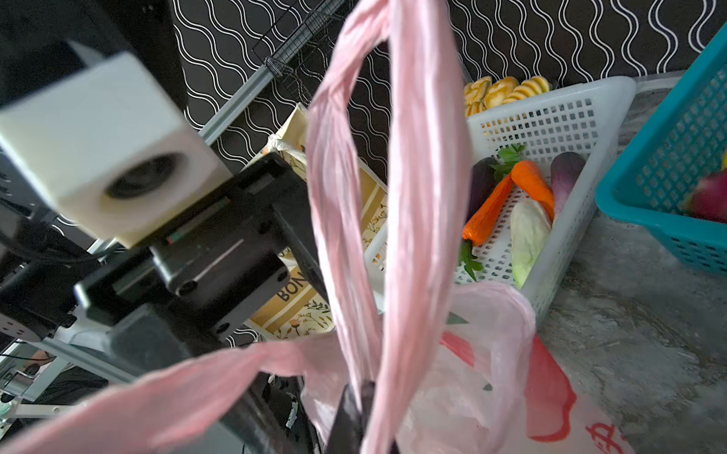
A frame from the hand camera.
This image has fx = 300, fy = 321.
If you measured straight from pixel [298, 6] to pixel [337, 421] with a ruler, what would you get? Measure in meters. Roughly is fine.
=> 0.74 meters
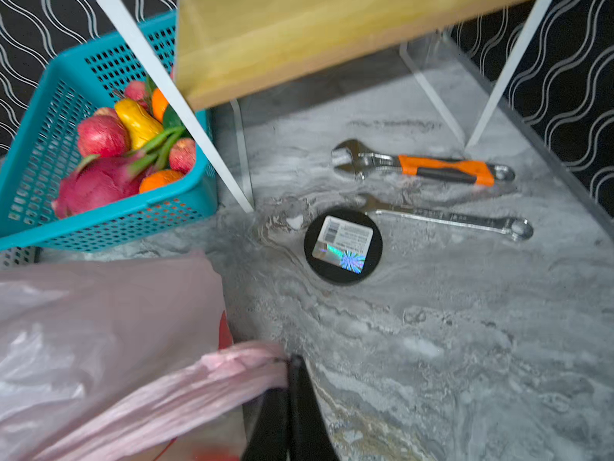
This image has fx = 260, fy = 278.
If you measured straight from pixel [127, 105] to pixel [577, 312] with a ruler, what would you get? Measure in meters. Roughly is fine.
=> 0.55 meters
